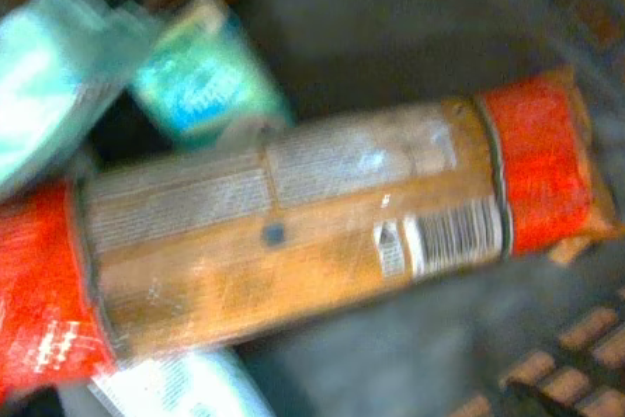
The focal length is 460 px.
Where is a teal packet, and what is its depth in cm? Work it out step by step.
Location: (204, 89)
Opposite edges: (167, 28), (236, 142)
Size in pixels = sqrt((236 - 167)^2 + (142 - 28)^2) = 133 px
Real size: about 5.5 cm
Distance = focal length * real size / size in pixels = 460 * 5.5 / 133 = 19.0 cm
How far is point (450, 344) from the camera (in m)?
0.239
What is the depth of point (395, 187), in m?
0.192
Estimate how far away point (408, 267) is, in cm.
19.6
